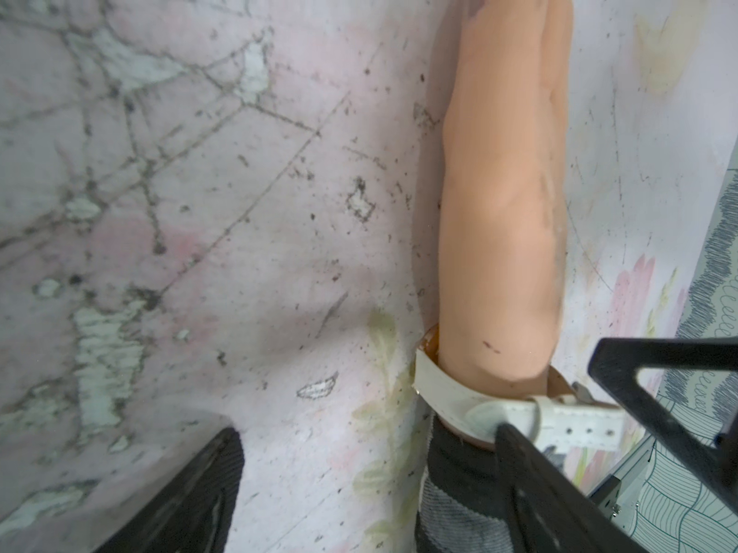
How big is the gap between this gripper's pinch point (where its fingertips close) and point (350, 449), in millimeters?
34

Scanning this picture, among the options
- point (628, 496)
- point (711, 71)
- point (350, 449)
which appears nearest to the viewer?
point (350, 449)

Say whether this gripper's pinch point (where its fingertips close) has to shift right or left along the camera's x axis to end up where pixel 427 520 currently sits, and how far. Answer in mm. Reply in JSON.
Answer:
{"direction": "right", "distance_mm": 24}

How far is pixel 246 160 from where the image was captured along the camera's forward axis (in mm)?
80

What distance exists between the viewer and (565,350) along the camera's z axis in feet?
0.74

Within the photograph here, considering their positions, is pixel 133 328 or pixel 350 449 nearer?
pixel 133 328

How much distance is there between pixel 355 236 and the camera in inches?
4.10

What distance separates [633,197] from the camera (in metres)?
0.24

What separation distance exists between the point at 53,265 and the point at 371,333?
88mm

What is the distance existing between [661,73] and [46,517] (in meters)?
0.37

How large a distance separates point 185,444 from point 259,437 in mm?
21

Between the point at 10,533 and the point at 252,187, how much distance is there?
0.301 ft

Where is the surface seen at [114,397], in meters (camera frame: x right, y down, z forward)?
(-0.062, 0.028, 0.076)

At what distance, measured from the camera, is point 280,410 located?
103 mm

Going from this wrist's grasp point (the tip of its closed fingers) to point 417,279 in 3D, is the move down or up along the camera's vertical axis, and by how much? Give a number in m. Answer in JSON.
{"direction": "up", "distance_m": 0.048}

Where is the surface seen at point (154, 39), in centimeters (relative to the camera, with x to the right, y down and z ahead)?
(-4.5, -4.7, 6.4)

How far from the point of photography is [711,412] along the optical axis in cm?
47.5

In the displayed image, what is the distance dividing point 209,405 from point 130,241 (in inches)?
1.84

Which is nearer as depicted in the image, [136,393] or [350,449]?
[136,393]

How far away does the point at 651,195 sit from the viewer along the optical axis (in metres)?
0.26

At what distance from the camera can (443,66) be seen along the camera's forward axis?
0.356 feet

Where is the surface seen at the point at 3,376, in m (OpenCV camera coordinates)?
(-0.075, 0.019, 0.063)

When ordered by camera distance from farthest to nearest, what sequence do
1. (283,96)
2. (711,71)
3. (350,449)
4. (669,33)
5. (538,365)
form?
(711,71)
(669,33)
(350,449)
(538,365)
(283,96)

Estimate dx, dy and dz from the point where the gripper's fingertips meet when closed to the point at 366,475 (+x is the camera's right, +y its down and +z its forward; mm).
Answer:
(-1, 31, 38)

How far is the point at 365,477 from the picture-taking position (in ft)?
0.44

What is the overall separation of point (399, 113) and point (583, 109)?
0.13 meters
